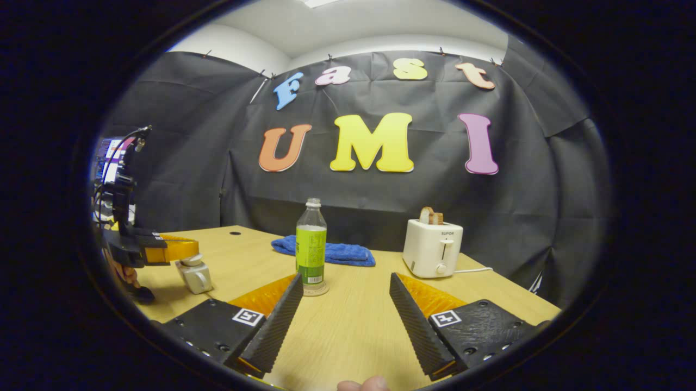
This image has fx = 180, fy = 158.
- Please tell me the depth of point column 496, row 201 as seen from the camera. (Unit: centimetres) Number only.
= 50.9
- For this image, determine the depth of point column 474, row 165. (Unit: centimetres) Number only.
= 53.9
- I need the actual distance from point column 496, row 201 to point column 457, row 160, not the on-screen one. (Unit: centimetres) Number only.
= 25.2
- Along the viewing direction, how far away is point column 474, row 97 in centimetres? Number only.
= 56.6
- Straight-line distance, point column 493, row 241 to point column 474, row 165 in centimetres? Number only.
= 36.3
